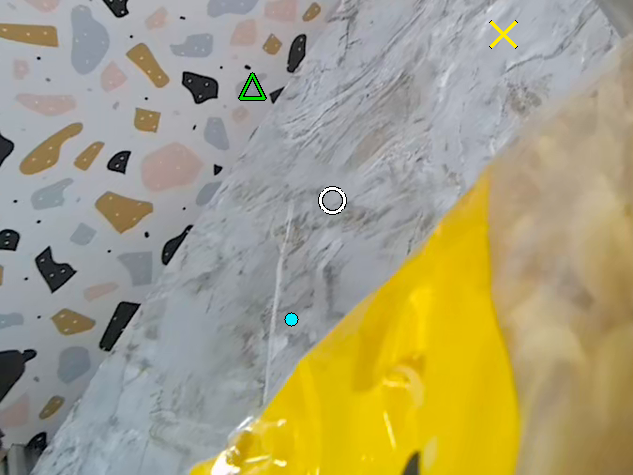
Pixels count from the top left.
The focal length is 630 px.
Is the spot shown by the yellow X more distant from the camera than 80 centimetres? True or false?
false

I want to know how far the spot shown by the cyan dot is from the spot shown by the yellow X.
27.0 centimetres

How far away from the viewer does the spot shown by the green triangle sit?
79.9 centimetres

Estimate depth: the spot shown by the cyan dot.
53.5 centimetres

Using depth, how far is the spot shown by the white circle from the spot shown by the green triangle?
28.8 centimetres

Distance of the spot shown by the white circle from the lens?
56.4 centimetres

